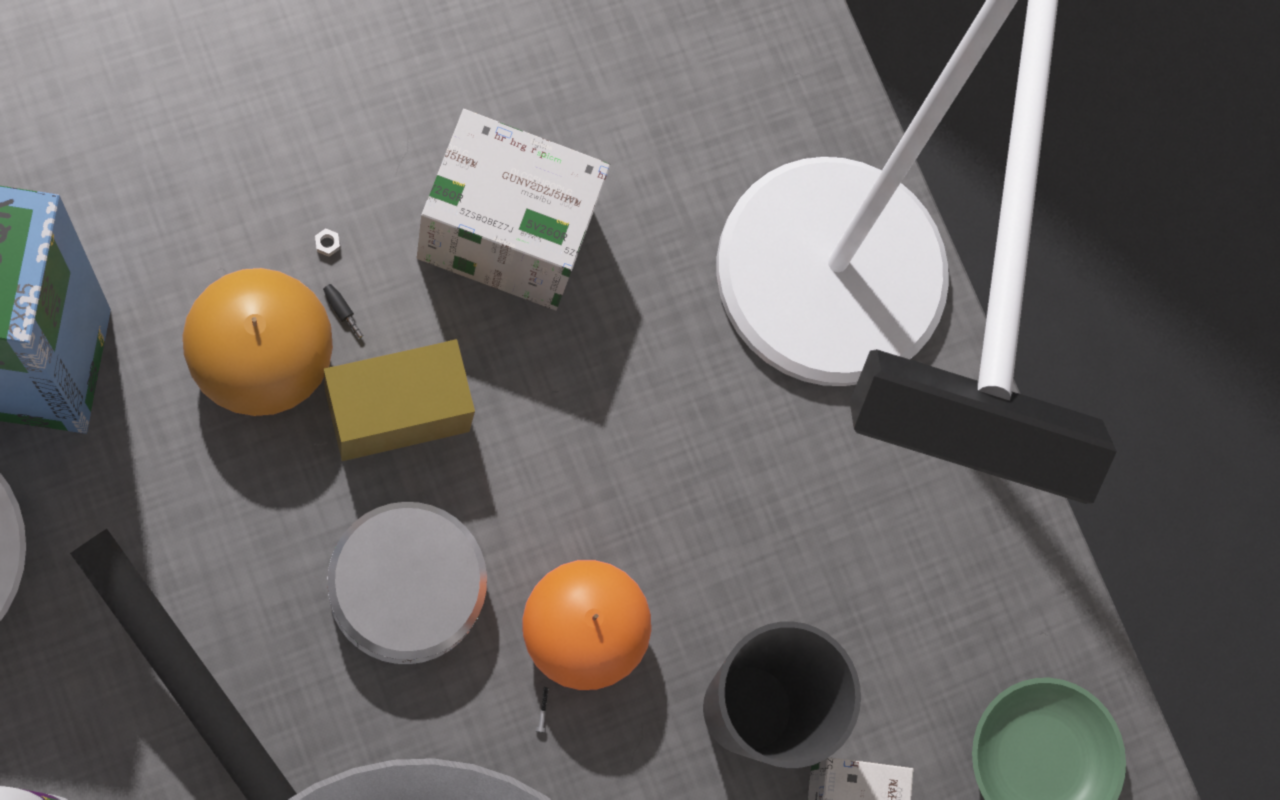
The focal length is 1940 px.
camera to the plug seen at <341, 308> distance pls
Answer in centimeters. Answer in JSON.
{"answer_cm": 109}

How far is the bowl seen at <1048, 745> from me, looking through this camera (centimeters)? Answer in JSON.
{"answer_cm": 110}

What's the distance from my viewpoint to the spot at pixel <965, 14> (centimeters)? Answer in JSON.
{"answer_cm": 210}

distance camera the spot at pixel <596, 193>
Answer in centimeters. Answer in JSON.
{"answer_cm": 105}

For the log: distance between the plug seen at <341, 308> and the bowl seen at <1048, 745> (centimeters)? Answer in JSON.
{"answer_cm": 47}

Report the depth value at the block seen at <399, 399>. Answer in centimeters. Answer in JSON.
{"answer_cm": 104}

